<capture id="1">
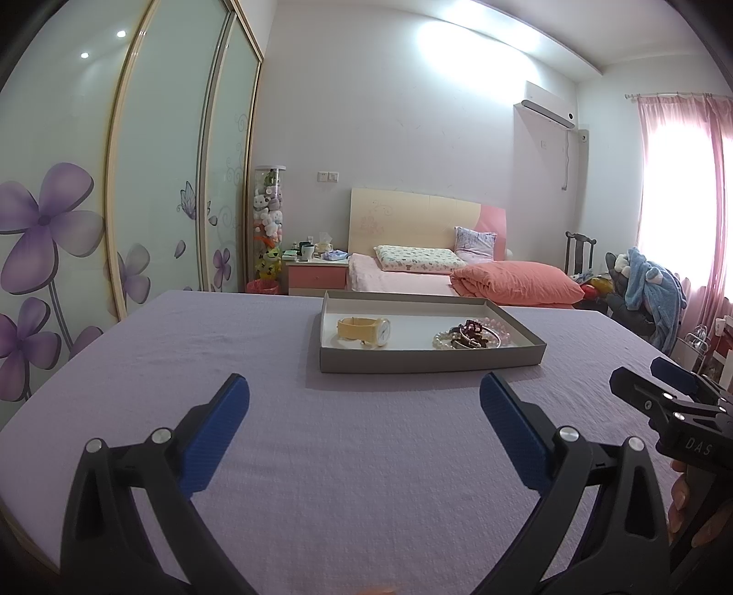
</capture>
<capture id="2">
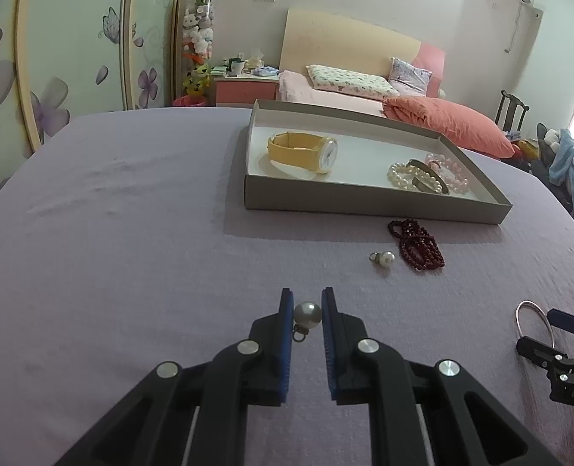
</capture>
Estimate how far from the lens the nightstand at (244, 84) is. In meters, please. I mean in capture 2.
1.64
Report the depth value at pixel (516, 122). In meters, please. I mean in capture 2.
1.79
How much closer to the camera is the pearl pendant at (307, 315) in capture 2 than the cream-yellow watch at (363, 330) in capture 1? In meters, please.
0.26
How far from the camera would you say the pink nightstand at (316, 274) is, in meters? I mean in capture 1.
2.05
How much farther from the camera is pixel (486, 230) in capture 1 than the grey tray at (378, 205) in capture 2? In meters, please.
2.15
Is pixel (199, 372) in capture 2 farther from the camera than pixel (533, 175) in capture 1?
no
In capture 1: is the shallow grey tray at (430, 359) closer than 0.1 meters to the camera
no
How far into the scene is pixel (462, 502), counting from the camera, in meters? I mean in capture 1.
0.17
